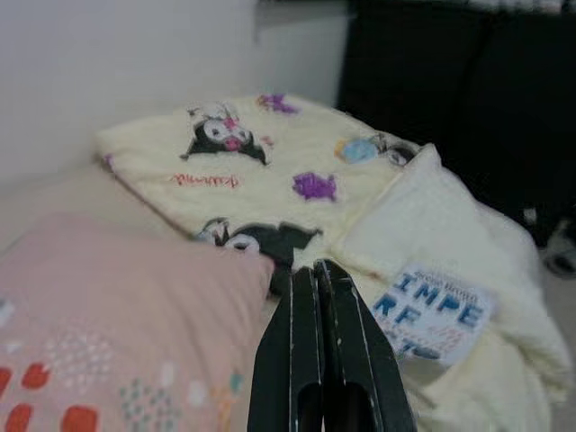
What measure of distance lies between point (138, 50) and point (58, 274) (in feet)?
2.042

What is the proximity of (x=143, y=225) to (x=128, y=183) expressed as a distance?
14.0 cm

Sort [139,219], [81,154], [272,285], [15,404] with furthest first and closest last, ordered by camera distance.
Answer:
[81,154] → [139,219] → [272,285] → [15,404]

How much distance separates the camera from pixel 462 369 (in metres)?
0.542

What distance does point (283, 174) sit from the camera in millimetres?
925

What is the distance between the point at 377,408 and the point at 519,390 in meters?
0.634

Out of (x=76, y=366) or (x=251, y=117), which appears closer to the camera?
(x=76, y=366)

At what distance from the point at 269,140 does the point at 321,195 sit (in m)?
0.250

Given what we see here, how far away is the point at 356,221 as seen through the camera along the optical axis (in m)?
0.779

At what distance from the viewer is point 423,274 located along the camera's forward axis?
65.7 cm

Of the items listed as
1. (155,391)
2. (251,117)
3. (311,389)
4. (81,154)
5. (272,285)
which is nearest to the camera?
(311,389)

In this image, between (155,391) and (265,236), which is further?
(265,236)

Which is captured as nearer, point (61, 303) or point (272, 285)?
point (61, 303)

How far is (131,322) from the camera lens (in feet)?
1.442

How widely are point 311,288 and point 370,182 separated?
85.1cm

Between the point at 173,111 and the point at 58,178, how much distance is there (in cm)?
33.0

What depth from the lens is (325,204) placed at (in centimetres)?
85.4

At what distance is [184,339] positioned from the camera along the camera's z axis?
45.3 cm

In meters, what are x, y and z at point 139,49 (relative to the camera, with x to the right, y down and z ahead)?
(-0.361, -0.401, 0.874)

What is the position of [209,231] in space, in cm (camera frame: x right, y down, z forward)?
(-15.8, 2.7, 71.3)

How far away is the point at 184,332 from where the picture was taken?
0.459 m

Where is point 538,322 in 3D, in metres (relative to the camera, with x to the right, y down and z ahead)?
(0.407, 0.172, 0.610)

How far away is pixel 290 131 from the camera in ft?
3.504
